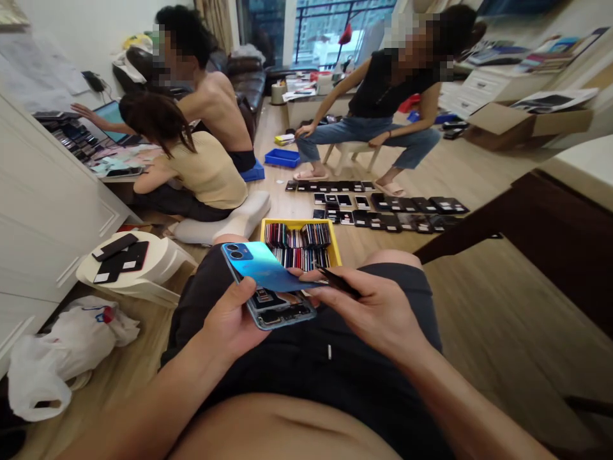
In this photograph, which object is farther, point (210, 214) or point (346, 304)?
point (210, 214)

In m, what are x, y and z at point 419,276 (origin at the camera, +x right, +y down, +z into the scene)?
(0.221, 0.126, 0.496)

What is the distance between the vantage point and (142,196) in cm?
79.5

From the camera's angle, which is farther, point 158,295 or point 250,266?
point 158,295

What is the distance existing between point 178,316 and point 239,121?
1.322 meters

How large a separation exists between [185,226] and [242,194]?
39.7 cm

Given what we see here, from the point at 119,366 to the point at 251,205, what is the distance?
1.050 metres

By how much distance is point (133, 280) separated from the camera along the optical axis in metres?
0.520

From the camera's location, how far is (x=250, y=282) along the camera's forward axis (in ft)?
0.648

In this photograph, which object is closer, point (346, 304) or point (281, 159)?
point (346, 304)

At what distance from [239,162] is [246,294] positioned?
1.318 m

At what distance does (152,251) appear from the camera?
59.3 centimetres

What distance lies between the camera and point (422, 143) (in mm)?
1320

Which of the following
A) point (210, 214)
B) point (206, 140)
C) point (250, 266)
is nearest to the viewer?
point (250, 266)

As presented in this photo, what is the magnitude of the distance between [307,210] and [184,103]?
40.09 inches

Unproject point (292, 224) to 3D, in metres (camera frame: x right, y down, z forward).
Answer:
(-0.078, -0.037, 1.091)

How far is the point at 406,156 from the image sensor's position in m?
1.378

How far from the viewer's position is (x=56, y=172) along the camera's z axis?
0.538 m

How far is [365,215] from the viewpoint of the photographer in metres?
1.370

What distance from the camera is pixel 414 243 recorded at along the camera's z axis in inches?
50.41

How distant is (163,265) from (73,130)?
103.4cm

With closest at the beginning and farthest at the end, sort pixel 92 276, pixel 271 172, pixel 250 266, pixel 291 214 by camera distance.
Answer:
pixel 250 266 → pixel 92 276 → pixel 291 214 → pixel 271 172

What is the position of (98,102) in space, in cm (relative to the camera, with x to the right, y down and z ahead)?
(-124.7, -105.4, 91.6)
